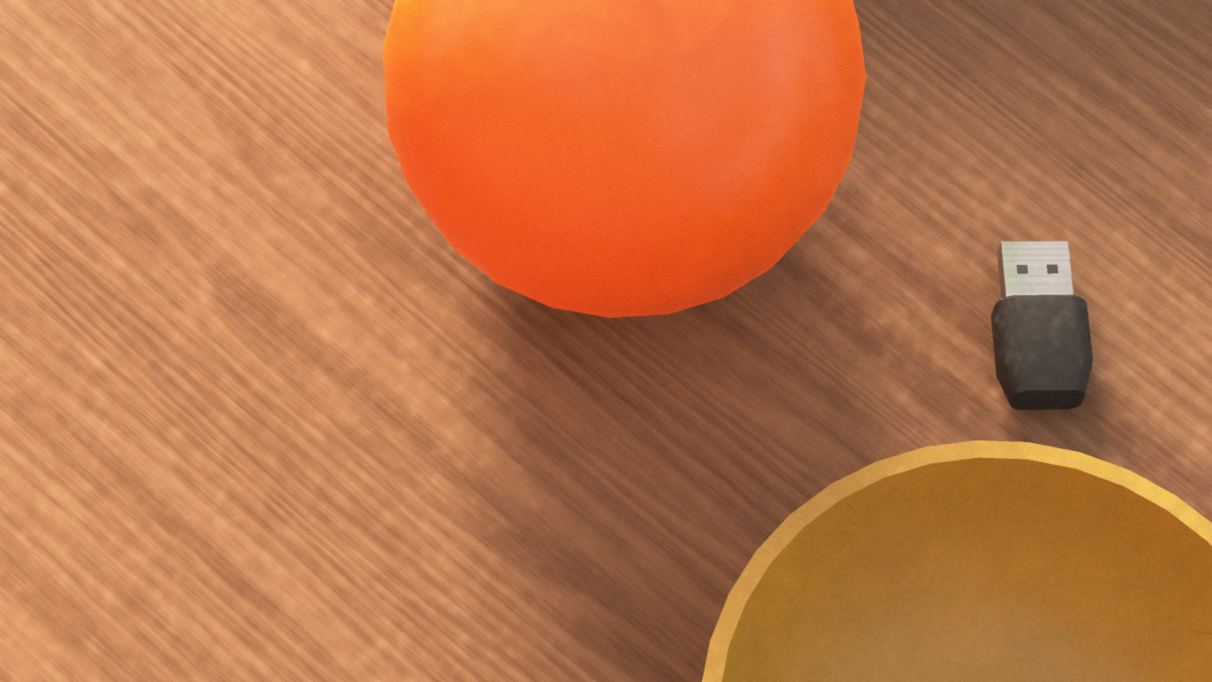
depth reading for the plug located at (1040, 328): 51.4 cm
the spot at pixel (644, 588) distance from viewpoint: 50.2 cm
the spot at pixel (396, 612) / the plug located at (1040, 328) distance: 12.0 cm
